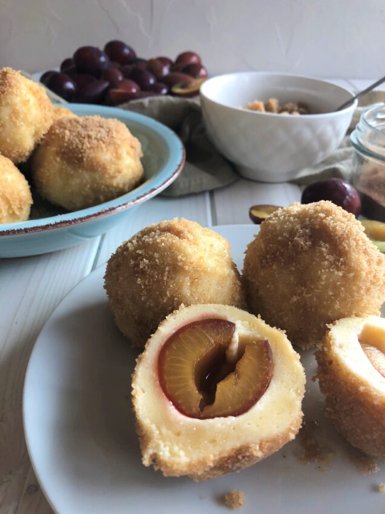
I'm wondering how far the bowl rim at pixel (278, 114) is from the white textured bowl at pixel (269, 130). Use a full sentence.
The vector from the white textured bowl at pixel (269, 130) to the bowl rim at pixel (278, 114) has a length of 1.5 cm.
Work out how far the white textured bowl at pixel (269, 130) is from the camera's viewpoint. Use a full sentence.
Along the camera's viewing axis, the white textured bowl at pixel (269, 130) is 61.4 cm out.
Camera distance of the bowl rim at pixel (278, 114)? Use a full sentence.
The range from the camera to the bowl rim at pixel (278, 114) is 60.7 cm.
Please report the distance between the lens and the surface at (246, 141). Use a full sentence.
The surface at (246, 141) appears at a camera distance of 63.0 cm.
What's the distance from my viewpoint to the surface at (188, 238)? Use a full sentence.
From where the picture was taken, the surface at (188, 238) is about 46.5 cm away.
What distance is the surface at (37, 370) from the camera at? Use a full sentence.
The z-distance from the camera to the surface at (37, 370) is 43.3 cm.
depth from camera for the surface at (11, 201)
Use a full sentence.
The range from the camera to the surface at (11, 201) is 52.4 cm.
